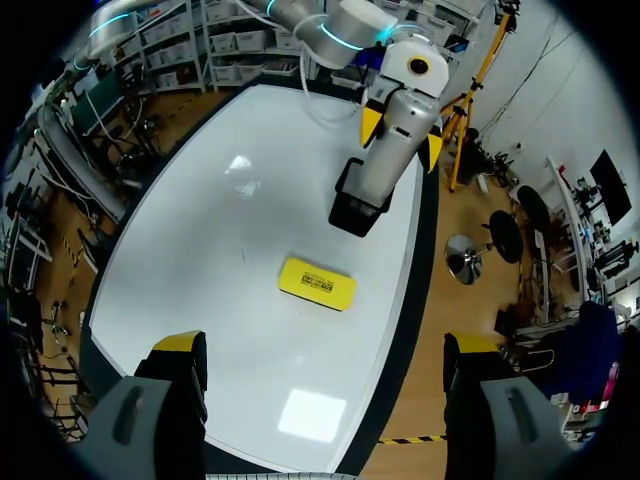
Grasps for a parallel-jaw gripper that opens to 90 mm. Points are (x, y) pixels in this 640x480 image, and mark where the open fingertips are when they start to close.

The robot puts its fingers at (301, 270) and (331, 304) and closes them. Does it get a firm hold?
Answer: No

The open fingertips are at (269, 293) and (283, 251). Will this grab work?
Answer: No

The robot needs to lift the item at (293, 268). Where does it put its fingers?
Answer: [[308, 308], [323, 266]]

